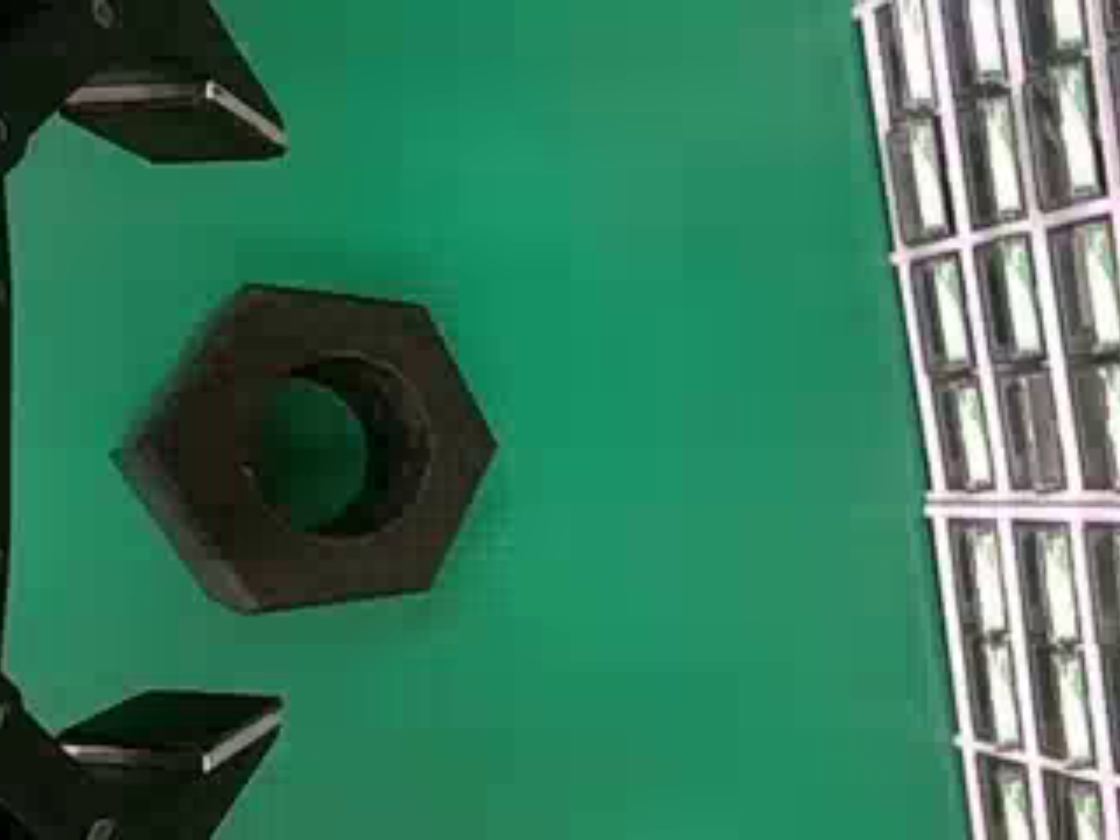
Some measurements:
(1) how wide the black hexagonal nut is, in cm?
Solution: 8.6
